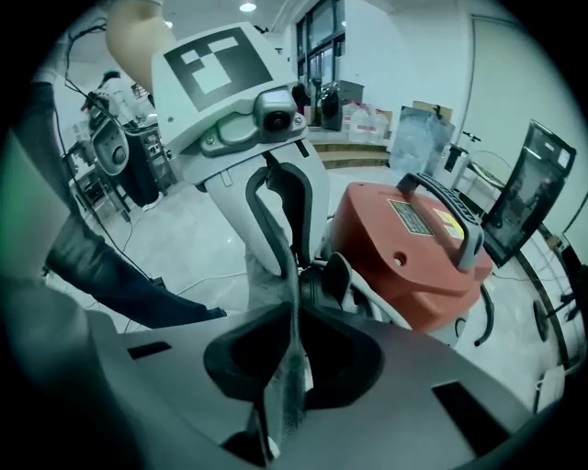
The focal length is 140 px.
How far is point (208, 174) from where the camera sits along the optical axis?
88 millimetres

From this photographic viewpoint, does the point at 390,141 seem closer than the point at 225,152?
No

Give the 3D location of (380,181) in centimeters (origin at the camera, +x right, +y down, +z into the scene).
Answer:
(87.1, -57.8, 125.5)

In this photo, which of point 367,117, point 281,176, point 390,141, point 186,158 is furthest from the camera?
point 390,141

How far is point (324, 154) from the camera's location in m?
1.483

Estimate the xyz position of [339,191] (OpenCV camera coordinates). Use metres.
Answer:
(0.350, -0.374, 1.081)

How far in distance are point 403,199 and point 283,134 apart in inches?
6.80

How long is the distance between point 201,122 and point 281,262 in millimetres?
135

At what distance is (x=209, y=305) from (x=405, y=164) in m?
2.251

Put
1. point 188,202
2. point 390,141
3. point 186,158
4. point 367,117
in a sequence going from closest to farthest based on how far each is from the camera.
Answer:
point 186,158 → point 188,202 → point 367,117 → point 390,141

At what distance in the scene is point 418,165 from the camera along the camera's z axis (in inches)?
46.87

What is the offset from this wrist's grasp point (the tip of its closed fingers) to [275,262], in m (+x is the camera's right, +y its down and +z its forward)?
(-0.012, -0.030, 0.010)

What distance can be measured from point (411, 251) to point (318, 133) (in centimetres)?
218.5

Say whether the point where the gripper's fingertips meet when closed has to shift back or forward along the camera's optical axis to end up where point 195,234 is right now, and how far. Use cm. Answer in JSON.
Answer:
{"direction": "forward", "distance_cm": 65.9}

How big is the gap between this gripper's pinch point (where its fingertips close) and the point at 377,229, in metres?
0.098

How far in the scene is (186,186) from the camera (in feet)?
4.126

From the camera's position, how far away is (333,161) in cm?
137.5

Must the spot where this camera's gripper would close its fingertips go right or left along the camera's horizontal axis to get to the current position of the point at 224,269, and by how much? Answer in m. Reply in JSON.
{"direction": "left", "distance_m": 0.340}

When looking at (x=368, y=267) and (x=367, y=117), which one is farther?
(x=367, y=117)

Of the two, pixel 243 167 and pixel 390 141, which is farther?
pixel 390 141

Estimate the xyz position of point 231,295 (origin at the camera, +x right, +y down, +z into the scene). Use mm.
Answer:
(-281, 250, 534)

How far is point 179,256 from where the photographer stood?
652 millimetres

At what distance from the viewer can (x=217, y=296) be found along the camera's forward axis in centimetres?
52.2

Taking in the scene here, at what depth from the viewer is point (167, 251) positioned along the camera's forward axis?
675 mm

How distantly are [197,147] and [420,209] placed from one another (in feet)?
0.814

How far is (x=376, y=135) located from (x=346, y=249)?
2.552m

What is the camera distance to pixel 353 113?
1.549 meters
